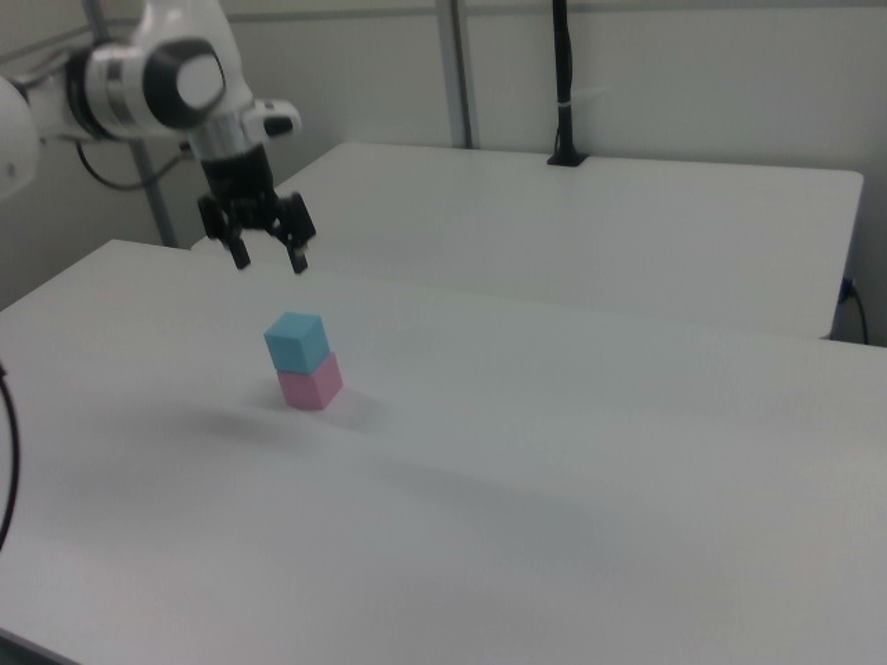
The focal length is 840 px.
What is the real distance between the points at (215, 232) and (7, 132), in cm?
42.8
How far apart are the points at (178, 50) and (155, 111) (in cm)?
6.6
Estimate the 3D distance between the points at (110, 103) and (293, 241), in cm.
26.7
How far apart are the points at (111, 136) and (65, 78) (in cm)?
6.9
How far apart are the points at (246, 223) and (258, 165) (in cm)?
8.6
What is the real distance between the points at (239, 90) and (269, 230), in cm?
16.8
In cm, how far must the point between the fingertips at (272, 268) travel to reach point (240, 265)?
4.5
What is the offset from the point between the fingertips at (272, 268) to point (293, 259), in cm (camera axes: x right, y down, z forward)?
3.4, -0.7, -4.1
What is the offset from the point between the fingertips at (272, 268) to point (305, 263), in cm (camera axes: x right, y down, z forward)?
4.8, -0.3, -3.1
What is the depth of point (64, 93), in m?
0.848
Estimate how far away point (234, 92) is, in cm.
93.1
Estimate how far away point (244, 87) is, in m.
0.946
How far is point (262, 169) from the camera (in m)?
0.989
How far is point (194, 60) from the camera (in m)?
0.843
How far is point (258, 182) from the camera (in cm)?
98.7
